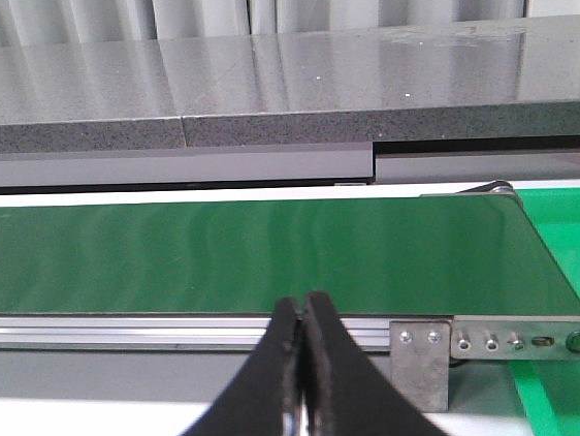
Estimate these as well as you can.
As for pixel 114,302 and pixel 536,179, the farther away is pixel 536,179.
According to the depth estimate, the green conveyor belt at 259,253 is 361mm from the camera.
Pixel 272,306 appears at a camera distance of 309mm.
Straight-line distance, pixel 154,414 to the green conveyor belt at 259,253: 122mm.
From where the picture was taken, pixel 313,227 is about 387mm away.
